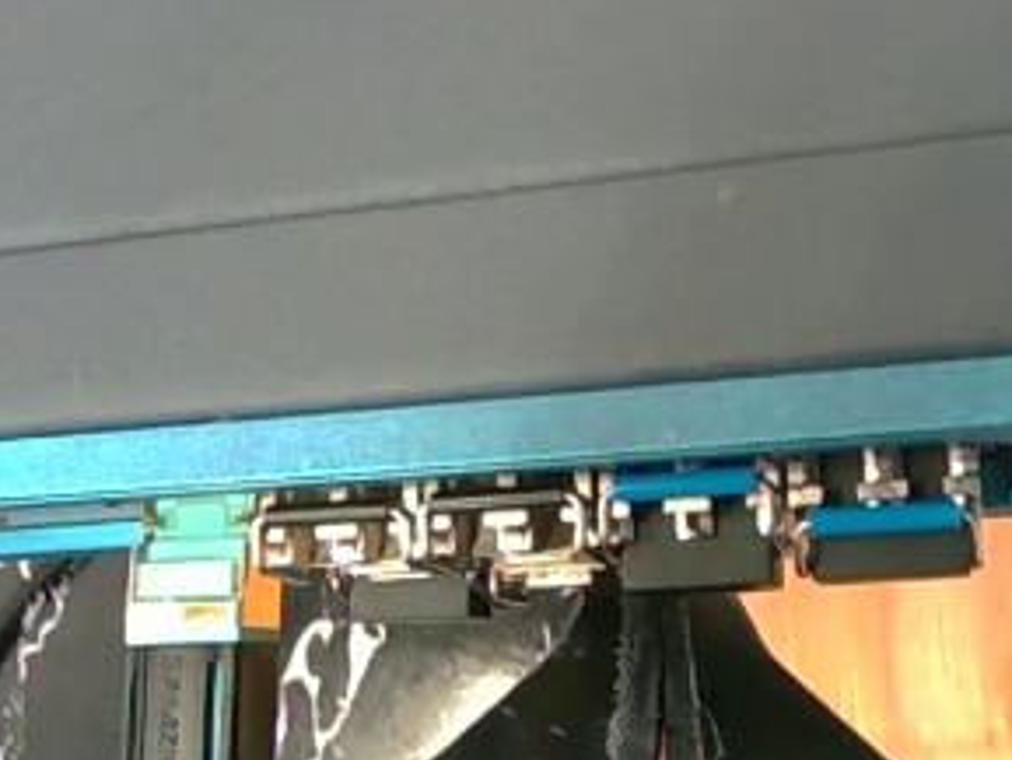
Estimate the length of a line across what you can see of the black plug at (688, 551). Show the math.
True size ~ 1.2 cm
Opposite edges: (625, 551), (775, 551)
Size in pixels = 775 - 625 = 150 px
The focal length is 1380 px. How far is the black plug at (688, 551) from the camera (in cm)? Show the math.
Distance from the camera = focal length * true size / size in pixels = 1380 * 1.2 / 150 = 11.0 cm
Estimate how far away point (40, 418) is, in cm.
10.6
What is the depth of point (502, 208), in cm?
10.2
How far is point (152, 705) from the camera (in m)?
0.12
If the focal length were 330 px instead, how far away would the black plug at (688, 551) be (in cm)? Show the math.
Distance from the camera = focal length * true size / size in pixels = 330 * 1.2 / 150 = 2.6 cm
